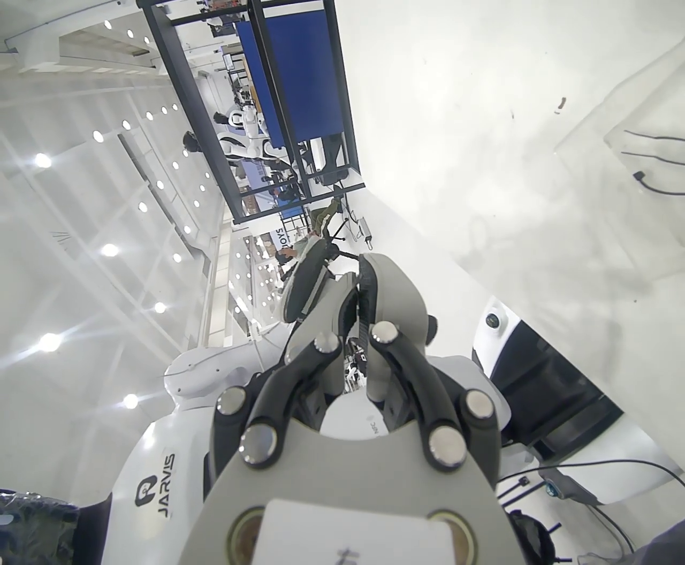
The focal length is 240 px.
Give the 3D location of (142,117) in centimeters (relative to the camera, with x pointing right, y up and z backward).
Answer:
(-387.6, 258.5, -420.9)

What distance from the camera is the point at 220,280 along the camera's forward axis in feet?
15.096

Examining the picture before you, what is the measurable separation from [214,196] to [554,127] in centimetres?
619.0

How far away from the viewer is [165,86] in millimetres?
4679

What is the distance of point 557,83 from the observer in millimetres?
166

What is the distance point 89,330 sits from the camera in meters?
2.688

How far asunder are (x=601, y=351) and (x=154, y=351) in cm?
459.9

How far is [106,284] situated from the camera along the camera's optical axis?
305.0 cm

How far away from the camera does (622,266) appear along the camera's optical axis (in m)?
0.161

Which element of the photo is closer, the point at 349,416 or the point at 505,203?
the point at 505,203

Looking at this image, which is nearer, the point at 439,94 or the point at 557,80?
the point at 557,80

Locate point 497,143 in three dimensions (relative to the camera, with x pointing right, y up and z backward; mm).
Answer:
(125, 112, -221)

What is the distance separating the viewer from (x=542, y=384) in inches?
25.98

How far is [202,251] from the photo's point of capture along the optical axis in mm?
4781

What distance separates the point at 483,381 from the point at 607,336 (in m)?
0.278

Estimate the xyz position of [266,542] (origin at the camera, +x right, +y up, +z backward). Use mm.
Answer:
(-17, -49, -42)

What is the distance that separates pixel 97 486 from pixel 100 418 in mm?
602

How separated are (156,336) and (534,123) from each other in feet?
15.398

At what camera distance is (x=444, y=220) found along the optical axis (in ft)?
1.062

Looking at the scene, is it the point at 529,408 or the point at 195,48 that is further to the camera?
the point at 195,48

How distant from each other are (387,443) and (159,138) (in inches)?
245.68

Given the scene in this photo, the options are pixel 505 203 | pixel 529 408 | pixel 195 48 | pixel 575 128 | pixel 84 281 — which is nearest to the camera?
pixel 575 128

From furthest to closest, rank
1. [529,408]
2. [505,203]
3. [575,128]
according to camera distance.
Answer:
[529,408] → [505,203] → [575,128]
